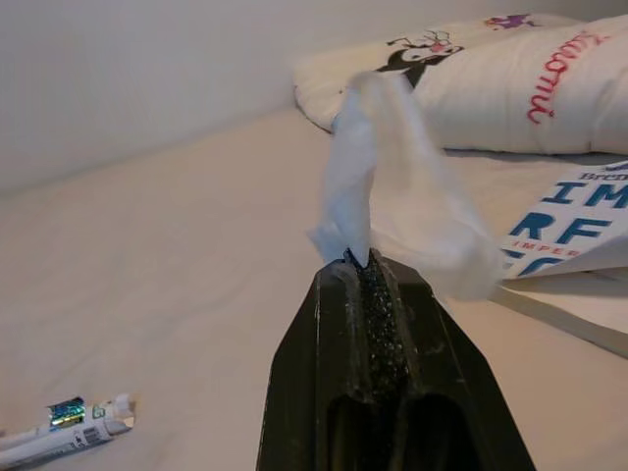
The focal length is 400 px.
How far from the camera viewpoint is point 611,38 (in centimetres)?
43.2

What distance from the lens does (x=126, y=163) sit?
0.877 metres

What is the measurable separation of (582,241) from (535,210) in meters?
0.067

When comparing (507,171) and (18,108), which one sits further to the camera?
(18,108)

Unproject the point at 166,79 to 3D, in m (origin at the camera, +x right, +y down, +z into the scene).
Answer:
(-0.329, -0.338, 0.882)

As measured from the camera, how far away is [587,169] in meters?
0.404

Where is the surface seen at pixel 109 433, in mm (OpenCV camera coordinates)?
(-149, 146, 289)

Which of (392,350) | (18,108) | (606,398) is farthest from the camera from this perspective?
(18,108)

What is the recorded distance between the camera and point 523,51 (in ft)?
1.551

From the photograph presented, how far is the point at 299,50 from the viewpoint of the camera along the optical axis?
0.924 metres

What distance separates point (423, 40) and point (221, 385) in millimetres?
877

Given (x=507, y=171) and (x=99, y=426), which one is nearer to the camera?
(x=99, y=426)

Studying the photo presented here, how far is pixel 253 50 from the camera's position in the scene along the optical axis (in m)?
0.901

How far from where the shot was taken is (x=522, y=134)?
1.513 ft

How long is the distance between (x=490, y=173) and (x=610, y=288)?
22.4cm

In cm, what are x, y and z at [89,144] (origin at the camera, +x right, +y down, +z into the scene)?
(-50.5, -19.7, 89.2)

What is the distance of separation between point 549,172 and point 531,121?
0.205ft

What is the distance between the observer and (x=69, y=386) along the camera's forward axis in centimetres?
34.2

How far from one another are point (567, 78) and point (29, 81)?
966mm

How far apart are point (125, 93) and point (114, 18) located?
14.9 cm

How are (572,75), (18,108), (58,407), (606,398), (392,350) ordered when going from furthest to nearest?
(18,108)
(572,75)
(58,407)
(606,398)
(392,350)

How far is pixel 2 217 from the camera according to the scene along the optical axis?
0.779 meters

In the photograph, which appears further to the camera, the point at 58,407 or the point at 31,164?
the point at 31,164
